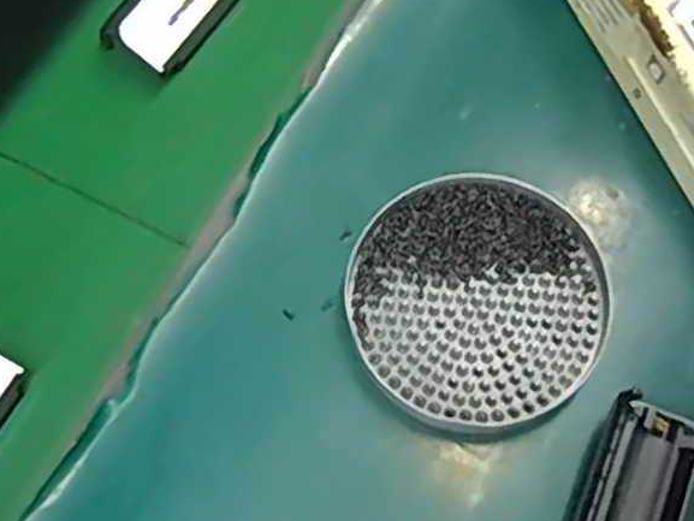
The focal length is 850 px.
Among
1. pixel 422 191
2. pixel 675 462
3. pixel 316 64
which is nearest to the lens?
pixel 675 462

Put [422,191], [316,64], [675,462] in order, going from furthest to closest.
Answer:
[316,64], [422,191], [675,462]

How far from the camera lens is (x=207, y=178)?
433 millimetres

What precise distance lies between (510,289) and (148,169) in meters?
0.19

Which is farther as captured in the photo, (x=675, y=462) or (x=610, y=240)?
(x=610, y=240)

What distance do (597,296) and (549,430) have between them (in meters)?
0.06

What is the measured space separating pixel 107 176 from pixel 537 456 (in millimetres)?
248

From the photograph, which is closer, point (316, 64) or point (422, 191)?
point (422, 191)

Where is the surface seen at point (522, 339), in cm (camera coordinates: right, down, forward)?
(7.7, 3.5, 36.6)

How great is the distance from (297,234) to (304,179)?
0.089 ft

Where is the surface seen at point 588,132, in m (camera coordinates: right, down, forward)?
(0.120, -0.063, 0.418)

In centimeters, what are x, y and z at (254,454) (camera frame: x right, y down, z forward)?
(-4.0, 8.5, 36.9)

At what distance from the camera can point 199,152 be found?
1.450ft

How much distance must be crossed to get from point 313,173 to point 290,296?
61mm

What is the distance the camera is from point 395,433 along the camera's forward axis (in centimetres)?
37.4

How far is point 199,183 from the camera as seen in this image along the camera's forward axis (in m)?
0.43

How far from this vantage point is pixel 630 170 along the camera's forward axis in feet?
1.34

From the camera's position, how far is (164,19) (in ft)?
1.42

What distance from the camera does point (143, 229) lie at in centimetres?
41.6

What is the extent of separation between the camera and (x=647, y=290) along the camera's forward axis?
1.263 ft

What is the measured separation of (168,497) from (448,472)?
0.392 ft

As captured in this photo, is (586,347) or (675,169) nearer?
(586,347)

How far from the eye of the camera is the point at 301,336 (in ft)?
1.26
